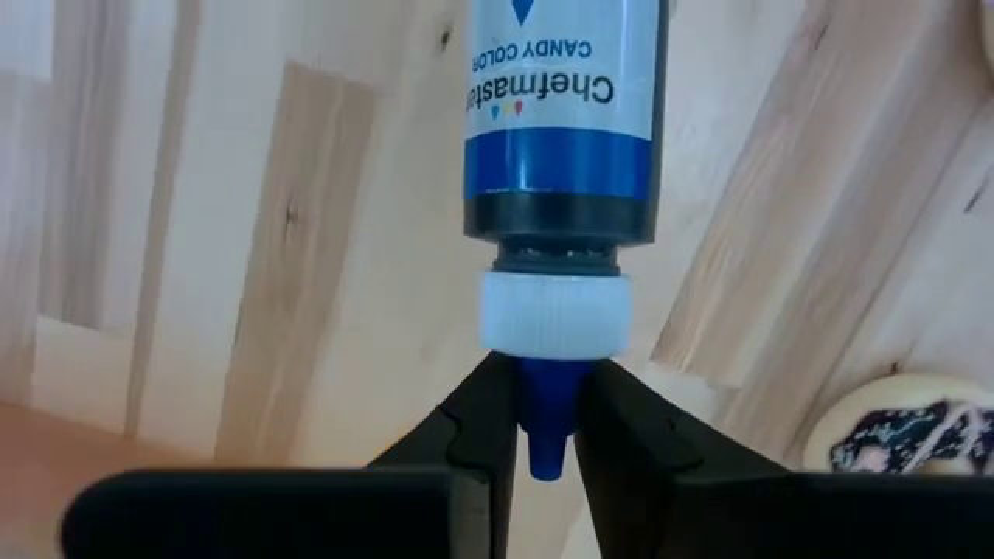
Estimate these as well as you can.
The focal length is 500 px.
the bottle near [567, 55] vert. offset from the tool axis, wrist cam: up by 6.1 centimeters
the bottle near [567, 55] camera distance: 7.7 centimeters
